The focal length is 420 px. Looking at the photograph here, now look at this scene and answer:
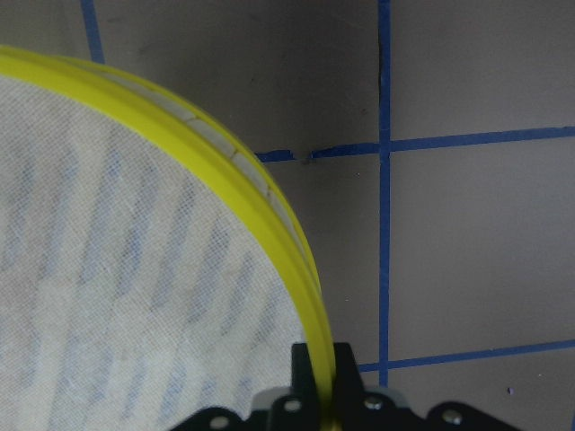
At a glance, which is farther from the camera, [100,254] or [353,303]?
[353,303]

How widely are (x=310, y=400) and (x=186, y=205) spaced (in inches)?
2.96

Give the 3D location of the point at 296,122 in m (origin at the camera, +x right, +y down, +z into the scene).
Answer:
(0.003, -0.080, 0.367)

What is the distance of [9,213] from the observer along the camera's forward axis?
0.15 meters

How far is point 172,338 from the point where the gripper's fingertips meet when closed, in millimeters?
60

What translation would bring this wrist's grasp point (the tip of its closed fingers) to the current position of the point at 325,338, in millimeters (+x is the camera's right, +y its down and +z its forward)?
(-1, -22, -33)

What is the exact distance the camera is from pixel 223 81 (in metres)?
0.35

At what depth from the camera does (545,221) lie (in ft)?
1.37

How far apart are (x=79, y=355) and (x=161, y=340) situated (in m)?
0.04

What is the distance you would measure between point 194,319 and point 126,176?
0.06 m

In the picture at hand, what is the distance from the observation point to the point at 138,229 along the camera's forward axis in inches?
5.94

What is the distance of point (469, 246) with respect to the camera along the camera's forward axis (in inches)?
16.45

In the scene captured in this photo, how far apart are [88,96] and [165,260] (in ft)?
0.23

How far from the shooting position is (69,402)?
0.570 ft

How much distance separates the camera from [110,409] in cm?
17.6

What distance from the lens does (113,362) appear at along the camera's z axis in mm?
171

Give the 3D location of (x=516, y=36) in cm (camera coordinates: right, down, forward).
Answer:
(19.4, -15.3, 35.9)

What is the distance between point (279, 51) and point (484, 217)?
0.827 feet

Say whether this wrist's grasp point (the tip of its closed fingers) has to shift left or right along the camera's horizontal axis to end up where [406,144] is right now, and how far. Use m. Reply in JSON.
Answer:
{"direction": "right", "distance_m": 0.093}

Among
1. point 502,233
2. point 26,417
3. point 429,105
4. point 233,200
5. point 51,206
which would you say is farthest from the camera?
point 502,233

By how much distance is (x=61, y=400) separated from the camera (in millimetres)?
173

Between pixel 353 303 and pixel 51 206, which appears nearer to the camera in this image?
pixel 51 206

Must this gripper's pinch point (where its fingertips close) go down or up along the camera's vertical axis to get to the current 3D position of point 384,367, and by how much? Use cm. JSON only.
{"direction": "down", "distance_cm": 11.0}

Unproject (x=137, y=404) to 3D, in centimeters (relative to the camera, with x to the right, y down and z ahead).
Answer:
(-6.6, 8.2, 17.6)

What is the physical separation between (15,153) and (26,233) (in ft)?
0.10

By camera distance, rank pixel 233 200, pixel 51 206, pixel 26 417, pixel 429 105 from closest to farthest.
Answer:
pixel 233 200
pixel 51 206
pixel 26 417
pixel 429 105

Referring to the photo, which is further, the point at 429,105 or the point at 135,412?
the point at 429,105
